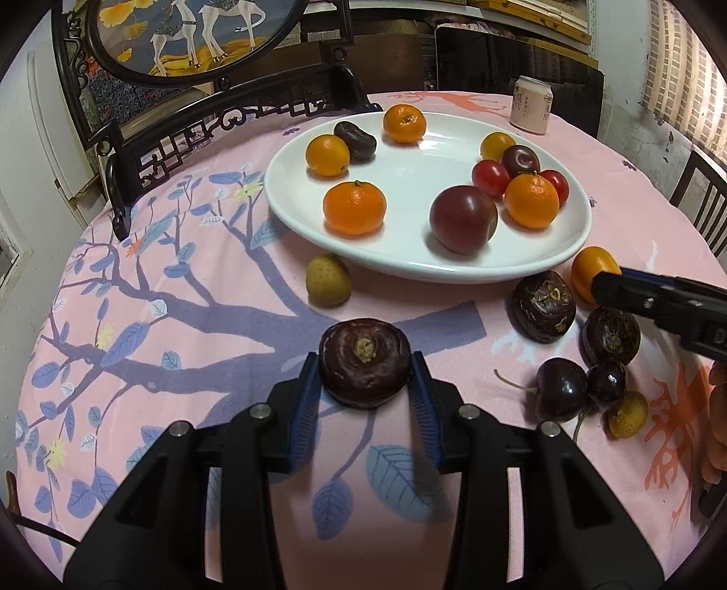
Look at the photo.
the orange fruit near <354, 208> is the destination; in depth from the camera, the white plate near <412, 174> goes closer
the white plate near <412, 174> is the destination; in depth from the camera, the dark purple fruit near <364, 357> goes farther
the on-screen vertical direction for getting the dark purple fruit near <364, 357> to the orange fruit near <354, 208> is up
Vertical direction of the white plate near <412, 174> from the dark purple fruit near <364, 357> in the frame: up
